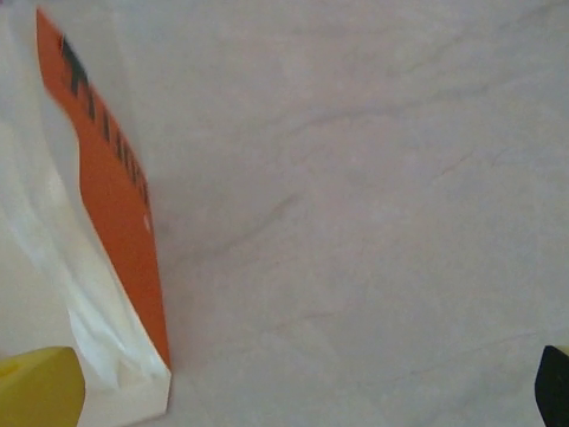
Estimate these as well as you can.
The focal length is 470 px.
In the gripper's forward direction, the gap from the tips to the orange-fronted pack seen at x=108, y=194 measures 4in.
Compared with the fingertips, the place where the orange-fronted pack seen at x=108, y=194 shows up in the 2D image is higher.
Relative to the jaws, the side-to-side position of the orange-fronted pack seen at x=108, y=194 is 3in left.
